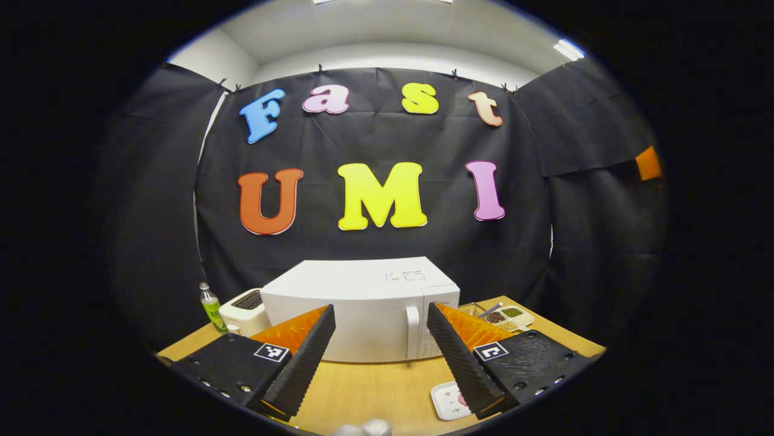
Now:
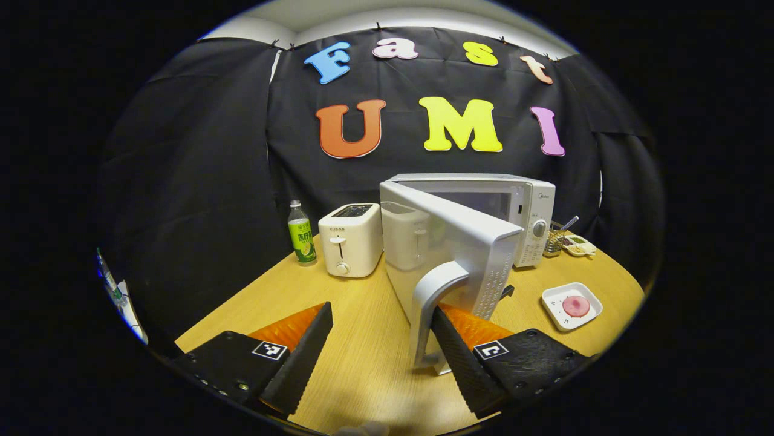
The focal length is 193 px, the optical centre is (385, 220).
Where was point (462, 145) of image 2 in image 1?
[379, 222]
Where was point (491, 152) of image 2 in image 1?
[413, 227]
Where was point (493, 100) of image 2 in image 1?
[423, 160]
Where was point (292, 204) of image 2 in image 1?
[202, 287]
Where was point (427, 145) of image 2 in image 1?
[341, 224]
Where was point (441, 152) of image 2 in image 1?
[357, 232]
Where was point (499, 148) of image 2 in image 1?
[423, 221]
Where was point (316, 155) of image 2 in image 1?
[237, 228]
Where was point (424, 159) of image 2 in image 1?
[338, 239]
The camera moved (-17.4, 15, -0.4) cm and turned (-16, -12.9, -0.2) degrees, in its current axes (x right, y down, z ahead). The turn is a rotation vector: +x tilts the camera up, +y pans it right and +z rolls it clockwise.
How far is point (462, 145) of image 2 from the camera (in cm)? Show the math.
Same point in image 1: (379, 222)
Lens distortion: too large to triangulate
Estimated depth ≈ 70.6 cm
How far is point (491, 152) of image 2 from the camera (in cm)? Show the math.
Same point in image 1: (413, 227)
Lens distortion: too large to triangulate
Estimated depth ≈ 69.4 cm
